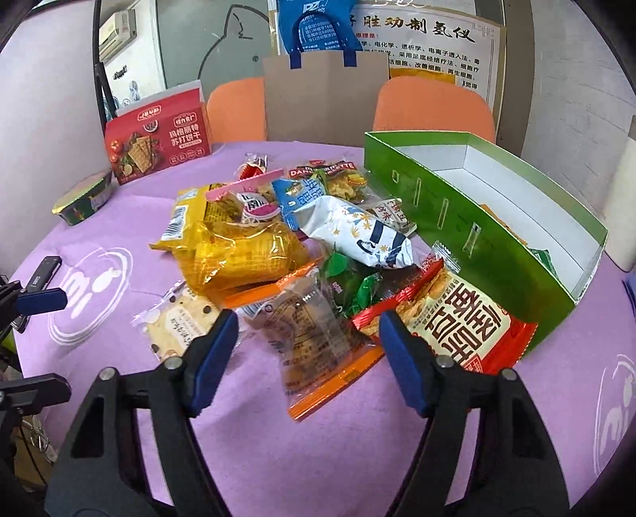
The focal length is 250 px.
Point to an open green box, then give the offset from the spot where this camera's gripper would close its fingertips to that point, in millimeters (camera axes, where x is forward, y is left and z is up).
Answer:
(497,222), offset (-5, -124, 55)

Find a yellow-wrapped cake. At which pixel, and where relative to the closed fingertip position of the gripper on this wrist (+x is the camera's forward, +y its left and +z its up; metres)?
[243,254], offset (0.036, 0.045, 0.034)

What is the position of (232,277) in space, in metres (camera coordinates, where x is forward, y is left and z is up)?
(0.167, 0.053, -0.019)

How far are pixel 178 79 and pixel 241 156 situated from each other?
125.5 centimetres

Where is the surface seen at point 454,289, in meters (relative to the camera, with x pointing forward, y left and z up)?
(0.126, -0.089, -0.024)

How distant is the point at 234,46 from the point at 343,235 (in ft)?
4.20

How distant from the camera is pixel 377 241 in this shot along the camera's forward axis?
14.9 cm

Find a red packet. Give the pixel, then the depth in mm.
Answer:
(453, 322), 119 mm

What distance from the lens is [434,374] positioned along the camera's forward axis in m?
0.07

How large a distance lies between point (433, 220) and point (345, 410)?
0.550 ft

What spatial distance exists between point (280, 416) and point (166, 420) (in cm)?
8.9

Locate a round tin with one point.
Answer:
[84,201]

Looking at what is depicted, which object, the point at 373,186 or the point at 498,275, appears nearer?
the point at 498,275

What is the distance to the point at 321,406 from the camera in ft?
0.39

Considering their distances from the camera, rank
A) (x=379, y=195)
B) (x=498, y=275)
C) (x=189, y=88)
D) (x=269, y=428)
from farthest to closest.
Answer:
1. (x=189, y=88)
2. (x=379, y=195)
3. (x=498, y=275)
4. (x=269, y=428)

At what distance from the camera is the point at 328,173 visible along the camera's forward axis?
271 millimetres

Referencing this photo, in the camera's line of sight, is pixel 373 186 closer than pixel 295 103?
Yes

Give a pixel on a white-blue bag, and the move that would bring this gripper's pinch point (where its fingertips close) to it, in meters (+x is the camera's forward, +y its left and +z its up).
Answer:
(358, 230), offset (0.023, -0.031, 0.049)

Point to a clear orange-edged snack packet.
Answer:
[314,338]

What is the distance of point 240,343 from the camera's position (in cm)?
15.4

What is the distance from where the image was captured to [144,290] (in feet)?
0.63

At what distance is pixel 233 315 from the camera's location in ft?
0.34

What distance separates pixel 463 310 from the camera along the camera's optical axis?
120 millimetres
